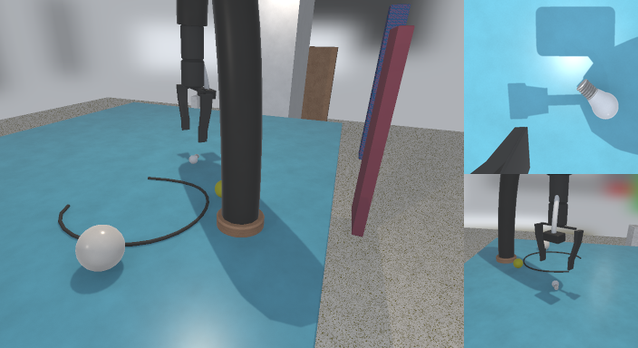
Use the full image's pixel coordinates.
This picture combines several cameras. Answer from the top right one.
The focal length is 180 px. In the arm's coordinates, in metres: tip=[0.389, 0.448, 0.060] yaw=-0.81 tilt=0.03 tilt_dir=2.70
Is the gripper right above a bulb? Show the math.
Bulb: pixel (598, 100)
Spot straight below the gripper: (609, 106)
Error right in the picture ≈ -0.008 m
Error up in the picture ≈ 0.005 m
Picture right, in the arm's axes = (cos(yaw), sin(yaw)) = (cos(-0.81), sin(-0.81)) = (0.689, -0.724)
Picture up, in the arm's axes = (-sin(yaw), cos(yaw)) = (0.724, 0.689)
Move = error right * picture right + error up * picture up = -0.008 * (0.689, -0.724) + 0.005 * (0.724, 0.689) = (-0.002, 0.009) m
New position = tip + move = (0.389, 0.448) + (-0.002, 0.009) = (0.387, 0.457) m
Length of the move = sqrt((-0.002)^2 + 0.009^2) = 0.009 m
Lined up (within 0.02 m)? 0.009 < 0.02, so yes
